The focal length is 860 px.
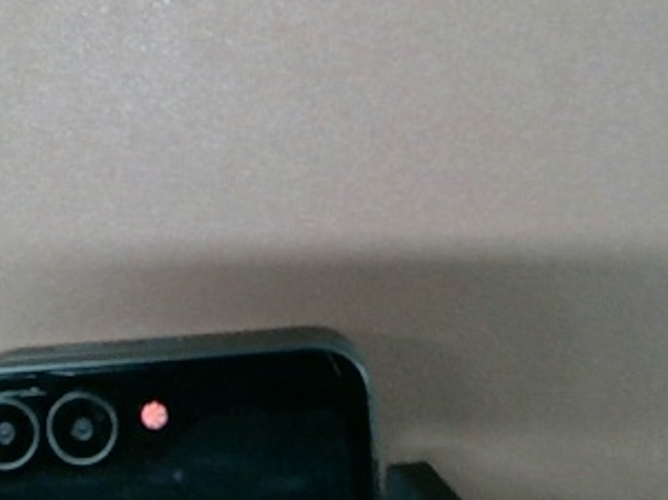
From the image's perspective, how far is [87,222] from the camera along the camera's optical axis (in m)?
0.151

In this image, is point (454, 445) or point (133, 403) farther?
point (454, 445)

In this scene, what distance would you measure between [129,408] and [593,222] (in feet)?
0.285

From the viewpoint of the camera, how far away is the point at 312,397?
0.137 m

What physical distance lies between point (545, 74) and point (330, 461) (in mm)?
77

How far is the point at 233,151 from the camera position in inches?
5.98

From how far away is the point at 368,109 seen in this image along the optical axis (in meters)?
0.153

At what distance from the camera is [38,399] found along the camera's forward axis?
5.21 inches

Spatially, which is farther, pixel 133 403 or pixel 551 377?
pixel 551 377

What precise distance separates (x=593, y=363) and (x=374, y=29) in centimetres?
7.1

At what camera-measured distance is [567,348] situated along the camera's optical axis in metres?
0.160

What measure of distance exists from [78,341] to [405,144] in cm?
6.9

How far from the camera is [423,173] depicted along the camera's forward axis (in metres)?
0.155

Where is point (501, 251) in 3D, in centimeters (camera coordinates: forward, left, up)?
(15.8, -2.9, 0.0)

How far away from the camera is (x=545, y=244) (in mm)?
158

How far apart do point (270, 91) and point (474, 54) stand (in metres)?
0.037

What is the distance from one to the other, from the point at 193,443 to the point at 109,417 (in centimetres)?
1.4

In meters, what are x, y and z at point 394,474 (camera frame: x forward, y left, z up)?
(0.146, -0.009, -0.036)

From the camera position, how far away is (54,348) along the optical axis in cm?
14.7

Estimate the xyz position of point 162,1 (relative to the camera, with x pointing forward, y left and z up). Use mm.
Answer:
(148, 31, 45)
